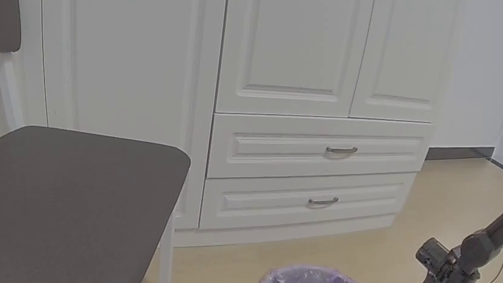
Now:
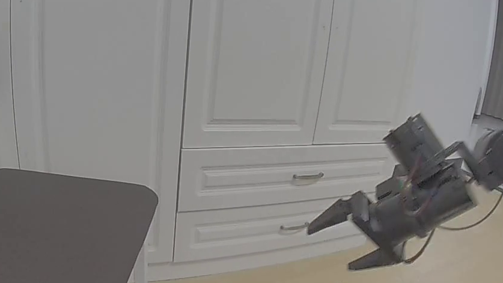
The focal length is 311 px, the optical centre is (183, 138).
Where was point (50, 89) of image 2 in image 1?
[82, 46]
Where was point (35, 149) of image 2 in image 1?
[64, 108]
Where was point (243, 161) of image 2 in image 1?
[276, 130]
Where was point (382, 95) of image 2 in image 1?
[422, 72]
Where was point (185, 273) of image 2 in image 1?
[210, 241]
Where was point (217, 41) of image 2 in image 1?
[256, 3]
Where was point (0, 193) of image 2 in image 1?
[27, 150]
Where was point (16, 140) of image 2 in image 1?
[45, 98]
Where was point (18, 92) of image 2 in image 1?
[49, 48]
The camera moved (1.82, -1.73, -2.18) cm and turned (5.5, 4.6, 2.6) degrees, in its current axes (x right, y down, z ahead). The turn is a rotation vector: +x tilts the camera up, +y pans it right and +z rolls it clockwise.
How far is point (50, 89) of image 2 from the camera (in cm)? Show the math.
Same point in image 1: (82, 46)
Lens distortion: too large to triangulate
Depth by eye ≈ 66.7 cm
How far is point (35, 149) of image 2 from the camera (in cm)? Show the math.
Same point in image 1: (64, 108)
Lens distortion: too large to triangulate
Depth by eye ≈ 70.1 cm
